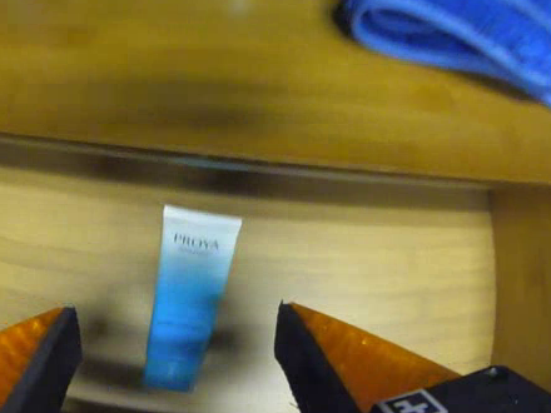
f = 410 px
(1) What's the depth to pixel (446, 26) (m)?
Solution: roughly 0.149 m
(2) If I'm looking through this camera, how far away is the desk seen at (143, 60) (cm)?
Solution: roughly 15.8 cm
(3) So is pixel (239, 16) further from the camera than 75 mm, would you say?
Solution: yes
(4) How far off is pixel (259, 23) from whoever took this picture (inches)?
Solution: roughly 6.9 in
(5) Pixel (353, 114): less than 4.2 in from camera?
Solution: no
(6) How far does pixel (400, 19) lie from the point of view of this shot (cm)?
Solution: roughly 16.3 cm
